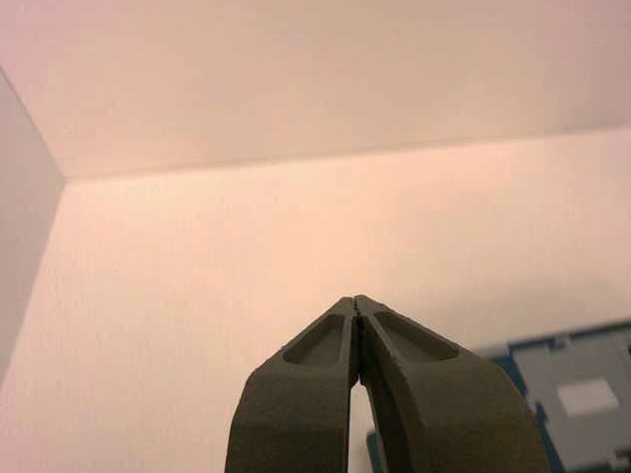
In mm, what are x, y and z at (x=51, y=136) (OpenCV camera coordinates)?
(-355, -135, 587)

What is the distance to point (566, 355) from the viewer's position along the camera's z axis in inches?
15.20

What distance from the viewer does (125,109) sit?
57.1 centimetres

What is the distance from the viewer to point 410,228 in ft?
1.908

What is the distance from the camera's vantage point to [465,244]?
56.5 centimetres

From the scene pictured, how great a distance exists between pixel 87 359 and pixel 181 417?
12.8 cm

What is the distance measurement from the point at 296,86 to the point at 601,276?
465mm

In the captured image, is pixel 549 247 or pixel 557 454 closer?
pixel 557 454

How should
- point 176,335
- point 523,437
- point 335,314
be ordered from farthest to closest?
point 176,335
point 335,314
point 523,437

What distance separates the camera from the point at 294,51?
21.36 inches

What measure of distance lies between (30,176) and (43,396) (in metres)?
0.275

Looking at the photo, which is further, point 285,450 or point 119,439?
point 119,439

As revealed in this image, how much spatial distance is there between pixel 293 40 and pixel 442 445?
1.770 feet

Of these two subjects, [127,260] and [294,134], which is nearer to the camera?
[127,260]

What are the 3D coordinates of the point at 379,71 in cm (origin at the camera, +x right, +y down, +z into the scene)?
(8.7, -22.2, 57.9)

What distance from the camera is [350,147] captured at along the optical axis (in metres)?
0.670

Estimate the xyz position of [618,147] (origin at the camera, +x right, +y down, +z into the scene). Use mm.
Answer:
(489, -144, 681)

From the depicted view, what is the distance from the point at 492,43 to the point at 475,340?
390 millimetres

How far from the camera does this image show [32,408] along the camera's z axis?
0.443 m

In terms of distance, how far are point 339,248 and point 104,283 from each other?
11.54 inches

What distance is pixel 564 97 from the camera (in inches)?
25.72

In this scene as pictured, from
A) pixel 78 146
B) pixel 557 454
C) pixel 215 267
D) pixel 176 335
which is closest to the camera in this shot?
pixel 557 454

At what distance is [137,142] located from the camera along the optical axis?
61.1cm
